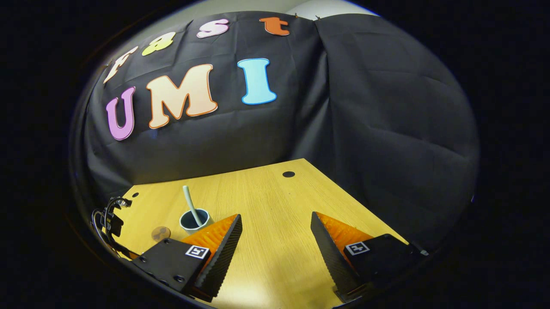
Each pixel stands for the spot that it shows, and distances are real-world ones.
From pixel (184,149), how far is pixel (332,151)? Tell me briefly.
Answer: Close to 82.8 centimetres.
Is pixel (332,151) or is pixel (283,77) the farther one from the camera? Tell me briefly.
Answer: Pixel (332,151) is deeper.
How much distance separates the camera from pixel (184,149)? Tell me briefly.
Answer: About 57.1 centimetres from the camera.
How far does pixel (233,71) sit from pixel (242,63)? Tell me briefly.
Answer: ~6.9 centimetres
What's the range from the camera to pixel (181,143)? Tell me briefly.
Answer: It's roughly 55.5 centimetres from the lens.
